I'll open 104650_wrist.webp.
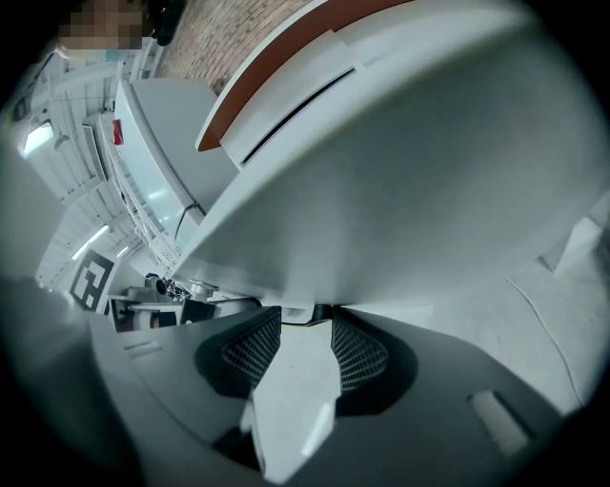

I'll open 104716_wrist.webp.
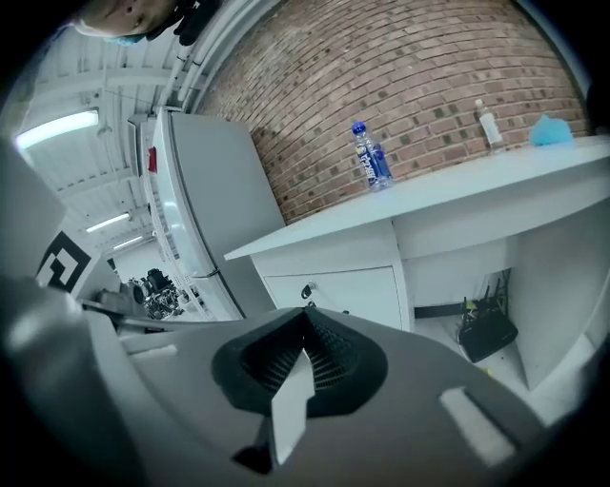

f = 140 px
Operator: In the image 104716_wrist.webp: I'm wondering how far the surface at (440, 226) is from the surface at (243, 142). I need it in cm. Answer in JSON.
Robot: {"answer_cm": 99.1}
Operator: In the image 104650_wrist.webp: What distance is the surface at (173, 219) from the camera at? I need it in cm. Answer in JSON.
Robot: {"answer_cm": 51.4}
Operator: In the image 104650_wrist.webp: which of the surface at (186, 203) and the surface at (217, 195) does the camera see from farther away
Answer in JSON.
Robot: {"answer": "surface at (217, 195)"}
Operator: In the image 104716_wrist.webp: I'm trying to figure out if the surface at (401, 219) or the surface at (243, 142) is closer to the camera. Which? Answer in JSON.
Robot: {"answer": "surface at (401, 219)"}
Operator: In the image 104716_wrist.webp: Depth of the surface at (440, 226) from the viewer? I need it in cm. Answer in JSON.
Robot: {"answer_cm": 13.4}
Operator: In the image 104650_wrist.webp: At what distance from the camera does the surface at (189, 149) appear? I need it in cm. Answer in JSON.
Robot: {"answer_cm": 45.3}
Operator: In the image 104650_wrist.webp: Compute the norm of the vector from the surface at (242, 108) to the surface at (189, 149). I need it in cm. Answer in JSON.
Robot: {"answer_cm": 44.5}
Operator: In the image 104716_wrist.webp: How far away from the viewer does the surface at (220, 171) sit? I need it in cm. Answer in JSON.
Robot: {"answer_cm": 61.4}
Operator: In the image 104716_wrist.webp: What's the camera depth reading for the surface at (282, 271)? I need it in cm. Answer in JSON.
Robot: {"answer_cm": 29.9}
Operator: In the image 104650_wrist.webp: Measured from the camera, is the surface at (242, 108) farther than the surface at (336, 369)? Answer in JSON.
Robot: {"answer": false}
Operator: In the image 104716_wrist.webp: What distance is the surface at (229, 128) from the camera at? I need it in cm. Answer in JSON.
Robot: {"answer_cm": 68.7}
